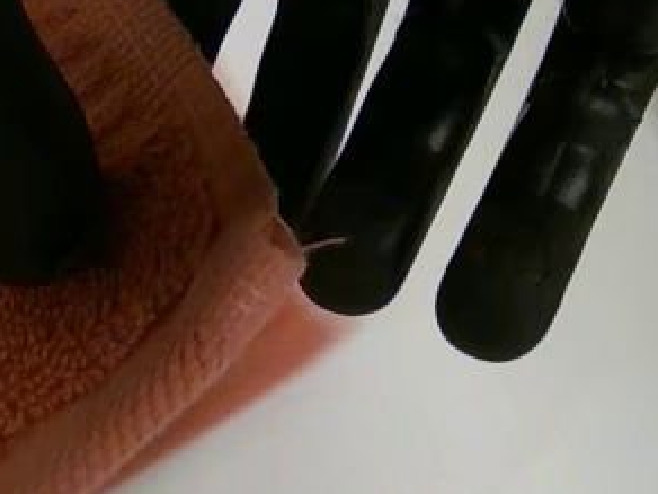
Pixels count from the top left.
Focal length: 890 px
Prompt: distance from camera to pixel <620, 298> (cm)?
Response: 52.4 cm

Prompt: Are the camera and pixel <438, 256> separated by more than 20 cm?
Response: yes

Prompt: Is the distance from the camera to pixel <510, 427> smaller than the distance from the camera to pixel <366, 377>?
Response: no

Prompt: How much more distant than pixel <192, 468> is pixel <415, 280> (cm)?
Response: 11.4 cm

